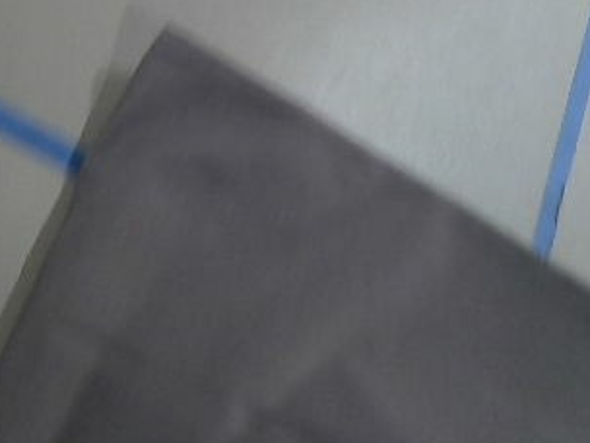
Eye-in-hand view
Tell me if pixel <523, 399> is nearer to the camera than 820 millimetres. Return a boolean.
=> true
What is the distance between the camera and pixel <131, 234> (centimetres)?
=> 30.3 centimetres
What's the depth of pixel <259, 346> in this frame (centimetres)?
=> 31.6 centimetres
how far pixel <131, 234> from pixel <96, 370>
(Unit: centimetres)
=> 4.7 centimetres
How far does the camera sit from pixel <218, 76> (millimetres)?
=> 333 millimetres
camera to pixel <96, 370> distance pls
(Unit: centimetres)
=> 29.1 centimetres
